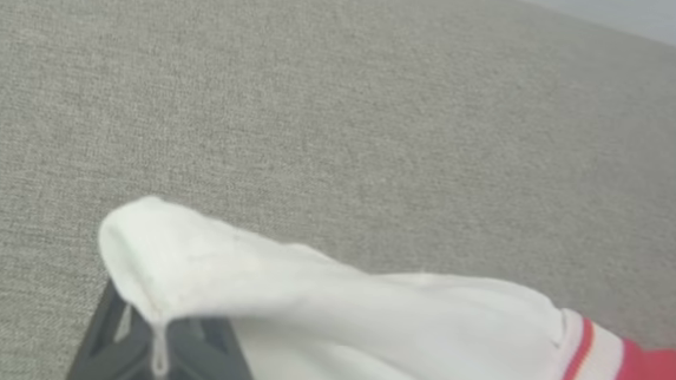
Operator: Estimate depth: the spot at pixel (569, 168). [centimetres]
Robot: roughly 29.6 cm
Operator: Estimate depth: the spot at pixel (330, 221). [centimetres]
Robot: roughly 21.3 cm
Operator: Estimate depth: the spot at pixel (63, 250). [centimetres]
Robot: roughly 16.0 cm
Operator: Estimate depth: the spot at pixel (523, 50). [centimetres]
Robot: roughly 37.4 cm
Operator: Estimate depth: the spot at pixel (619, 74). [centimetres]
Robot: roughly 39.8 cm
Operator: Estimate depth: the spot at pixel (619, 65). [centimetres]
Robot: roughly 41.1 cm
